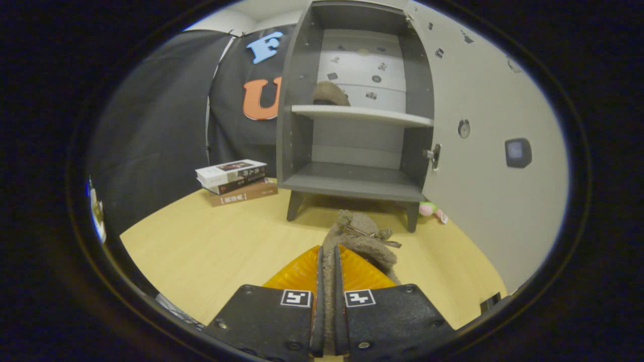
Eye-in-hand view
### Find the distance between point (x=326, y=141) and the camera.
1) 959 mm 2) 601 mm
2)

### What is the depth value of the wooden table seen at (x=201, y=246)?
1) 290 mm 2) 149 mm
1)

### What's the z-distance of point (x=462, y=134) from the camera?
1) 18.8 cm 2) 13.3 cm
1)

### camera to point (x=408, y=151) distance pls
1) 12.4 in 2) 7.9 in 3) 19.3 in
3)

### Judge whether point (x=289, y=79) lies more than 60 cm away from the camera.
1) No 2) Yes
1)

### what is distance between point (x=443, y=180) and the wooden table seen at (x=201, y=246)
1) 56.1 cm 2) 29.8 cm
1)

